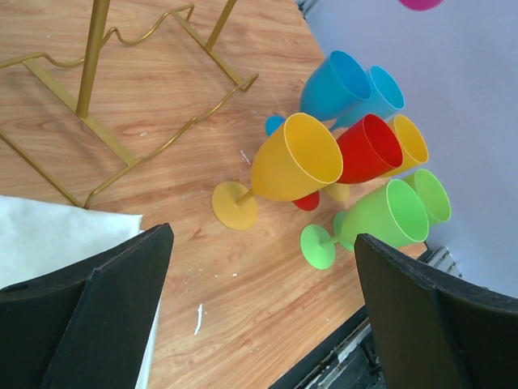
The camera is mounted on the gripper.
<question>With sorted(objs, key=lambda o: -o.x), would the red cup near (369, 145) appear after or before a detection at the image's centre column?</question>
<answer>before</answer>
<question>Dragging the green cup near (429, 188) to the left in the image: away from the centre or toward the centre?</question>
<answer>toward the centre</answer>
